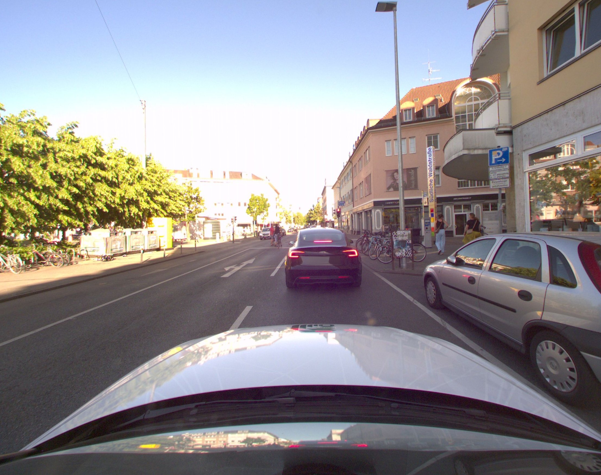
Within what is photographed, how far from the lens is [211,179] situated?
79494 millimetres

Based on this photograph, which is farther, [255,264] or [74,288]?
[255,264]

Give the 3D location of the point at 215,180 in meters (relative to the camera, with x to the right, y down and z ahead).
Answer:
(-25.46, -17.01, 79.87)

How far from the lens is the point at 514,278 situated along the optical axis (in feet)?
9.07

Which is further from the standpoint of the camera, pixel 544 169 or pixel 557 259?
pixel 544 169

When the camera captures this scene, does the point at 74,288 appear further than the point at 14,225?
No

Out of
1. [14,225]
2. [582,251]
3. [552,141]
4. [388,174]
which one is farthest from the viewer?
[388,174]

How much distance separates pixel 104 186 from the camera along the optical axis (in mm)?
14991

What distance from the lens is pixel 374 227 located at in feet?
89.0

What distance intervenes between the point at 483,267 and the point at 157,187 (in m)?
22.2

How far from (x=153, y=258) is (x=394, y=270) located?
12.9 metres

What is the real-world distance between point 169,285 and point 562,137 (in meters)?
11.2

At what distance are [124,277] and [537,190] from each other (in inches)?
550

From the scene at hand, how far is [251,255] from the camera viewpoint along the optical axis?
1458 centimetres

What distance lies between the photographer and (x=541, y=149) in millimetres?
7222

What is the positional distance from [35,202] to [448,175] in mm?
19144

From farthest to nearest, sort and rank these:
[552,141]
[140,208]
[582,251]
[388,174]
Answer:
1. [388,174]
2. [140,208]
3. [552,141]
4. [582,251]

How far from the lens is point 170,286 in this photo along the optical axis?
7319 millimetres

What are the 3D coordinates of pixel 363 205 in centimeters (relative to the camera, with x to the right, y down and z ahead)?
(777, -396, 3223)

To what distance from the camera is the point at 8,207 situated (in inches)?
431

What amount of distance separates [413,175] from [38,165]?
26466 mm

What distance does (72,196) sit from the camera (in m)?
13.9

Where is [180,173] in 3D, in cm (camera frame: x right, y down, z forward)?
(-3566, -1901, 7950)
